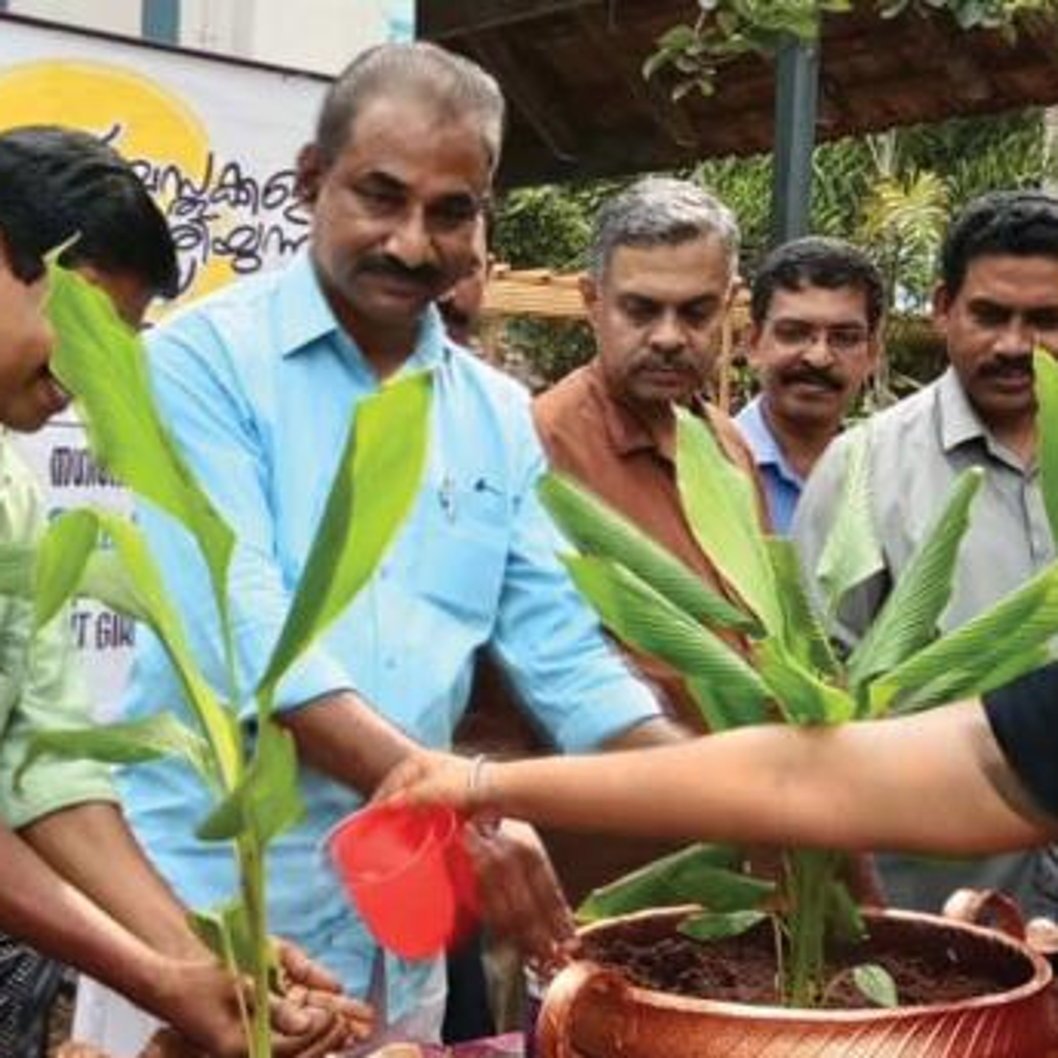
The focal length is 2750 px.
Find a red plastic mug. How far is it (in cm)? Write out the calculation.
Pixel: (407, 875)
Edge pixels: (358, 810), (453, 939)
Size in pixels = sqrt((453 - 358)^2 + (939 - 810)^2) = 160 px
Physical size ≈ 12.1 cm
Distance = focal length * physical size / size in pixels = 2750 * 12.1 / 160 = 208.0 cm
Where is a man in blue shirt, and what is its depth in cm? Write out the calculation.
Pixel: (429, 579)
Edge pixels: (392, 44), (392, 1022)
Size in pixels = 1022 - 44 = 978 px
Physical size ≈ 88.5 cm
Distance = focal length * physical size / size in pixels = 2750 * 88.5 / 978 = 248.8 cm
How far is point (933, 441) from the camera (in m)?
3.048
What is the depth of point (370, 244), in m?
2.461
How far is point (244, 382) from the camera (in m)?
2.456
